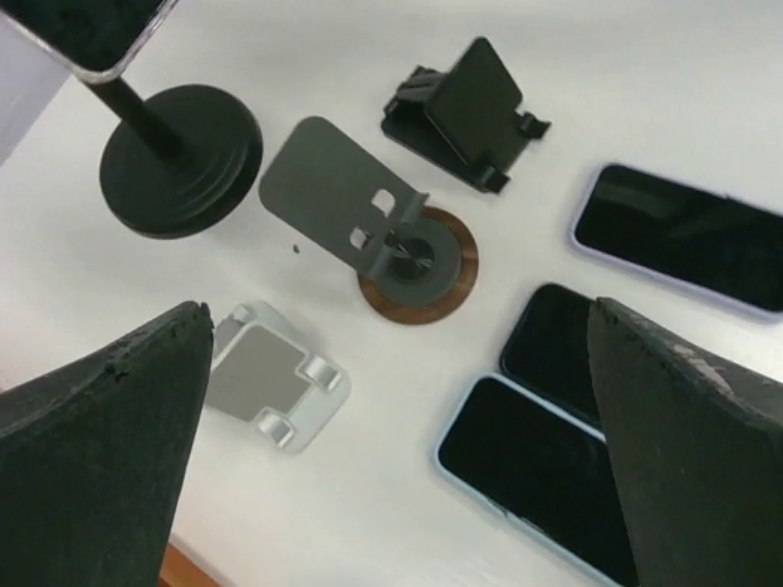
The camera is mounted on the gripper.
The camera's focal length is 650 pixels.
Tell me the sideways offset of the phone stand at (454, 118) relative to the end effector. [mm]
Looks like 37 mm to the right.

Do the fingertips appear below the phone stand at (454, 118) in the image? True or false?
True.

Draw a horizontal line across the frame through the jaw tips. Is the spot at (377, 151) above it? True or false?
True.

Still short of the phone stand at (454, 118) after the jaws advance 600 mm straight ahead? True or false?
False.

